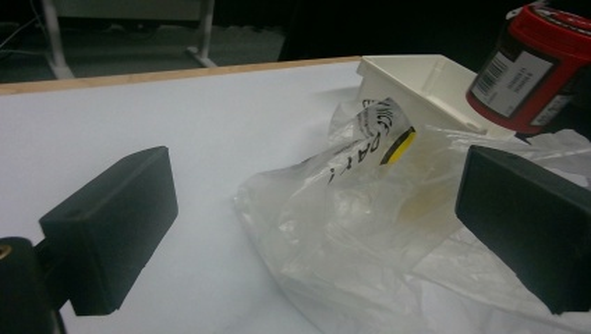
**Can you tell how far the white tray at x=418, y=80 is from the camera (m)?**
Around 0.62 metres.

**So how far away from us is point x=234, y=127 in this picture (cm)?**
Looks like 36 centimetres.

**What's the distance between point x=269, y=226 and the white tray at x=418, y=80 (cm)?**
It's about 55 centimetres.

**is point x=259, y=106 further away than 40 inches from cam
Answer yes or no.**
No.

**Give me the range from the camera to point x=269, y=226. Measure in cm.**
It's roughly 20 centimetres from the lens.

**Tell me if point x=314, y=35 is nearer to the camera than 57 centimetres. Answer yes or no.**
No.

